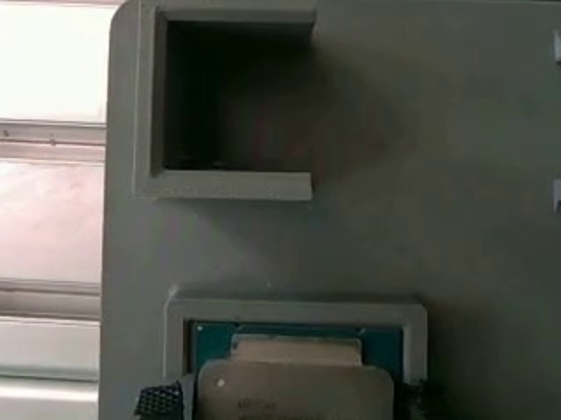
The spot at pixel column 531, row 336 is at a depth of 7 inches.
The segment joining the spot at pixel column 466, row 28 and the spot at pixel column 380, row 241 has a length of 2 inches.
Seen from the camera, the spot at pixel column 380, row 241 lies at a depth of 7 inches.
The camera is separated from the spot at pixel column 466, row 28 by 7 inches.
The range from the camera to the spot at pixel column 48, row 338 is 7 inches.
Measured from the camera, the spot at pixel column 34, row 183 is 7 inches away.
